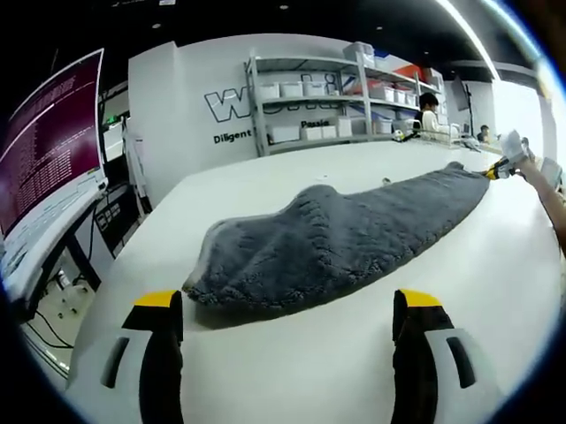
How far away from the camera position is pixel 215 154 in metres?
2.371

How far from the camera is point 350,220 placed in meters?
0.229

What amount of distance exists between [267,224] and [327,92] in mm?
3128

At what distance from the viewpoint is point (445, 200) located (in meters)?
0.246

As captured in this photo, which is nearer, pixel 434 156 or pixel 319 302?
pixel 319 302

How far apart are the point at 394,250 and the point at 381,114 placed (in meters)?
3.839

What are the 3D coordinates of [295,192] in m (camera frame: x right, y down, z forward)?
(0.019, -0.041, 0.395)

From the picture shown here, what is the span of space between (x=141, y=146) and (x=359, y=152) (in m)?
2.468

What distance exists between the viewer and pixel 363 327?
112 millimetres

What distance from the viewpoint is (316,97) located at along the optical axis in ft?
6.617

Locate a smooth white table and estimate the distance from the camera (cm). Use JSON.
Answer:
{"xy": [292, 371], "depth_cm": 9.0}

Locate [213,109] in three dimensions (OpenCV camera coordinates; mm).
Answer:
(-1003, -1390, 2152)

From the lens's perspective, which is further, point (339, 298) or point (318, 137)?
point (318, 137)

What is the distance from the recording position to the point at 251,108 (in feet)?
7.580

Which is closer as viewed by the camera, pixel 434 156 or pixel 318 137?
pixel 434 156

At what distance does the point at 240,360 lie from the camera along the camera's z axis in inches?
3.93

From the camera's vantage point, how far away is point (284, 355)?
10.3 cm

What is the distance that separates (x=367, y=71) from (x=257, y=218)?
3247 mm
